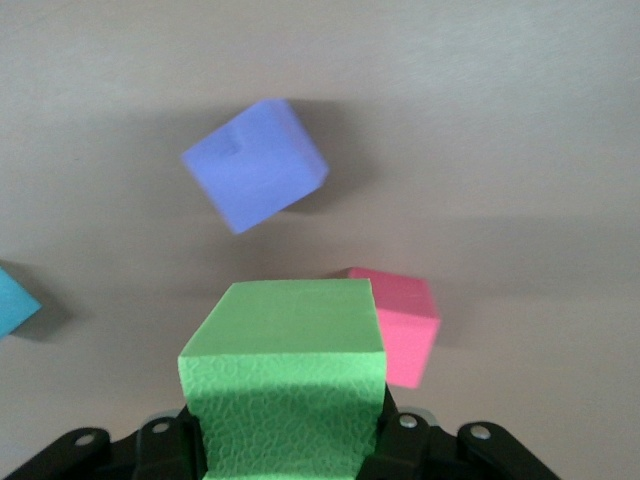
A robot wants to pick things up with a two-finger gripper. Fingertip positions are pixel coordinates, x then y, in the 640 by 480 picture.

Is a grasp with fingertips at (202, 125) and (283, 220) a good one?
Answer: Yes

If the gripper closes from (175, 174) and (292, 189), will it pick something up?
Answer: No

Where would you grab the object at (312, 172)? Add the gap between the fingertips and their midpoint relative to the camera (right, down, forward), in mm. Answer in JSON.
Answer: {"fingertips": [[251, 91], [269, 227]], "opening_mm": 89, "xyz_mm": [-41, -52, 255]}

